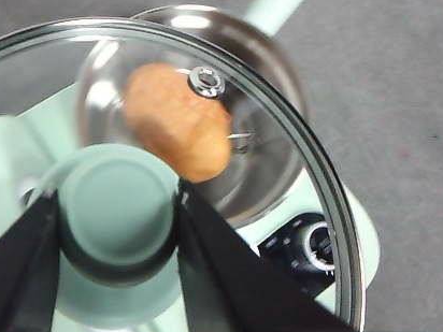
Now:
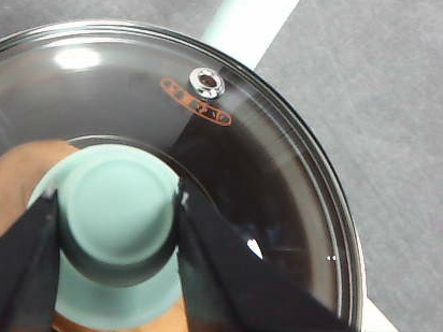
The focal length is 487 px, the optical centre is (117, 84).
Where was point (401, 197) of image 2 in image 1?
[374, 129]
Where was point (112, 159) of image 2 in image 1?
moved
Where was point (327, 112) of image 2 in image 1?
[329, 70]
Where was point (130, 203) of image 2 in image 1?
moved
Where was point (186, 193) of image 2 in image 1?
on the gripper
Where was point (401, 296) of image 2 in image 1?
[365, 189]
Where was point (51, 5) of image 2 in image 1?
out of view
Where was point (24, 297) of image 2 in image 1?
on the gripper
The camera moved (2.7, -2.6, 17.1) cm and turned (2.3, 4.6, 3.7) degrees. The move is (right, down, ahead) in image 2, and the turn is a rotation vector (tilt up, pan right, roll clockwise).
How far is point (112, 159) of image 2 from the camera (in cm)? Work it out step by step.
In image 1: it moved, so can't triangulate
Depth ≈ 12.0 cm
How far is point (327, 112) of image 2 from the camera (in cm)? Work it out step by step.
In image 1: (329, 70)
Lens distortion: small
Corrected for the turn = (329, 70) rotated by (-2.3, -4.6, -3.7) degrees = (283, 78)
Parallax in x = 283 − 327 = -44 px
Pixels from centre = 283 − 117 = 166 px
Depth = (focal length × move right − pixels from centre × move ahead) / parallax = (487 × 2.7 − 166 × 17.1) / (-44) = (1314.9 − 2838.6) / (-44) = -1523.7 / (-44) = 34.6 cm
